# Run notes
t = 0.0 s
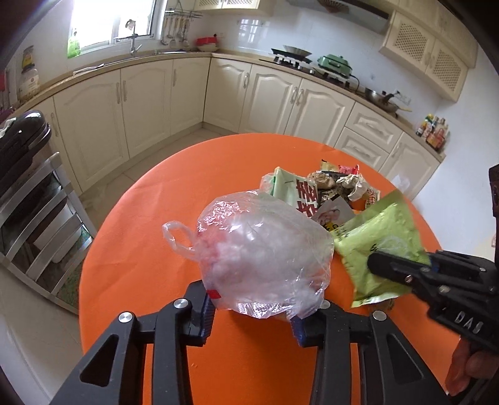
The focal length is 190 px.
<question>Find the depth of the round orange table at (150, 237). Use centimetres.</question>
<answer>The z-distance from the camera to the round orange table at (150, 237) is 19.0 cm.</answer>
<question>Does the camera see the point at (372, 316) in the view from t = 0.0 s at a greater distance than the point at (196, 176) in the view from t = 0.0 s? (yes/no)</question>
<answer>No.</answer>
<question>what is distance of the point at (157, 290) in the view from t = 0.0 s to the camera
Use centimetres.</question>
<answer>From the lens, the point at (157, 290) in the view from t = 0.0 s is about 15.9 cm away.</answer>
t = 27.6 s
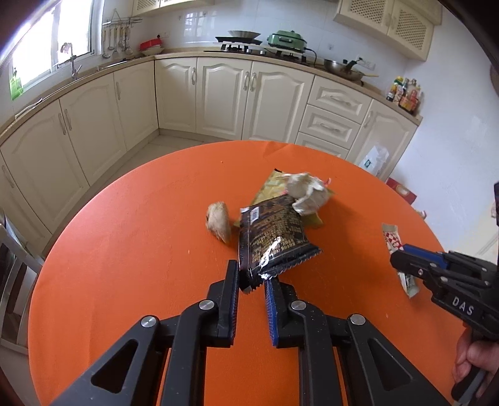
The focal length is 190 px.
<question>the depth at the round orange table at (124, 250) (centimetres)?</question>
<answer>The depth at the round orange table at (124, 250) is 14.5 cm.</answer>
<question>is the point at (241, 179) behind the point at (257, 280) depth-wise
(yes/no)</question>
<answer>Yes.</answer>
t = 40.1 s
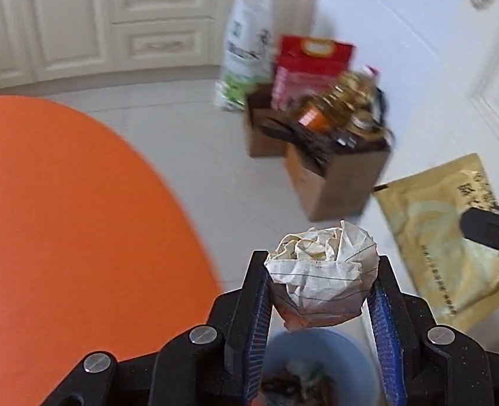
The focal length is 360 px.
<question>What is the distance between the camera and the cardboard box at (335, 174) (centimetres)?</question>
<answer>In camera coordinates, the cardboard box at (335, 174) has a depth of 93.2 cm.</answer>
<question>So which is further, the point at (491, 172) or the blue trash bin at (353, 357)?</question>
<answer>Ranking the point at (491, 172) and the blue trash bin at (353, 357) by depth, the farther comes out as the blue trash bin at (353, 357).</answer>
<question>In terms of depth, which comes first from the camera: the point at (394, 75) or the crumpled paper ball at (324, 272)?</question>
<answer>Between the point at (394, 75) and the crumpled paper ball at (324, 272), the one more in the foreground is the crumpled paper ball at (324, 272).</answer>
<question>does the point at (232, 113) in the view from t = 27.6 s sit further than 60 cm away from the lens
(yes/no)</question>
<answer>Yes.</answer>
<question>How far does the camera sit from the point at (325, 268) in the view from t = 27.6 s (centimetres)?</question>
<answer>From the lens, the point at (325, 268) in the view from t = 27.6 s is about 16.5 cm away.</answer>
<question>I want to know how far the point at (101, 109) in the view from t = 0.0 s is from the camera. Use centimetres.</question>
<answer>The distance from the camera to the point at (101, 109) in the view from t = 0.0 s is 70.5 cm.</answer>
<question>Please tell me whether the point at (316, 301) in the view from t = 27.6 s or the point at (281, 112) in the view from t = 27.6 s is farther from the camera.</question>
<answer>Of the point at (316, 301) in the view from t = 27.6 s and the point at (281, 112) in the view from t = 27.6 s, the one sitting further away is the point at (281, 112) in the view from t = 27.6 s.</answer>
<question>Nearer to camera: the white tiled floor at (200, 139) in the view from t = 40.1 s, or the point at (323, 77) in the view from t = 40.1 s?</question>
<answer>From the camera's viewpoint, the closer of the white tiled floor at (200, 139) in the view from t = 40.1 s and the point at (323, 77) in the view from t = 40.1 s is the point at (323, 77) in the view from t = 40.1 s.</answer>
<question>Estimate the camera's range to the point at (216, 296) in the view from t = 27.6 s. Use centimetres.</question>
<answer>Looking through the camera, the point at (216, 296) in the view from t = 27.6 s is about 8.8 cm away.</answer>
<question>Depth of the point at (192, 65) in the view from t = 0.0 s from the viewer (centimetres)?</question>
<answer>The point at (192, 65) in the view from t = 0.0 s has a depth from the camera of 108.9 cm.</answer>
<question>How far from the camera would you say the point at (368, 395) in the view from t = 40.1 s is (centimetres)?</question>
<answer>The distance from the camera to the point at (368, 395) in the view from t = 40.1 s is 69.7 cm.</answer>
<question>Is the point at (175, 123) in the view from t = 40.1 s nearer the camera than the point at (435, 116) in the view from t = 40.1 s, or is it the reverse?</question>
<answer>Comparing how far the point at (175, 123) in the view from t = 40.1 s and the point at (435, 116) in the view from t = 40.1 s are from the camera, the nearer is the point at (435, 116) in the view from t = 40.1 s.</answer>
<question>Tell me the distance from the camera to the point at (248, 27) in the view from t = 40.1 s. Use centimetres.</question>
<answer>The point at (248, 27) in the view from t = 40.1 s appears at a camera distance of 105.3 cm.</answer>
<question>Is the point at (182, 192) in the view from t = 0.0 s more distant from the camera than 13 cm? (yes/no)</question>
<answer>Yes.</answer>
